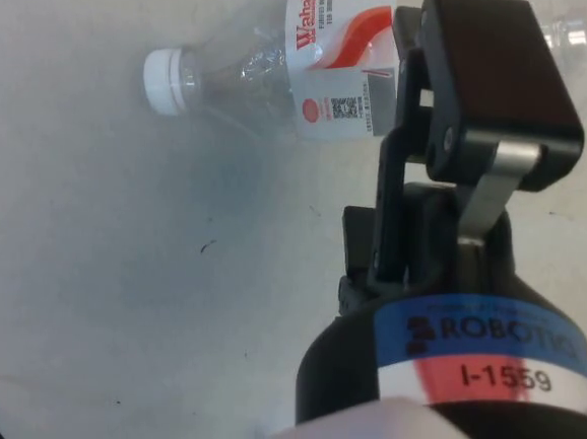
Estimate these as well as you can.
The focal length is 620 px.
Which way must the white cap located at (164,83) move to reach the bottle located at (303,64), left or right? right
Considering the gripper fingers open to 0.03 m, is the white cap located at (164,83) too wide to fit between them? no
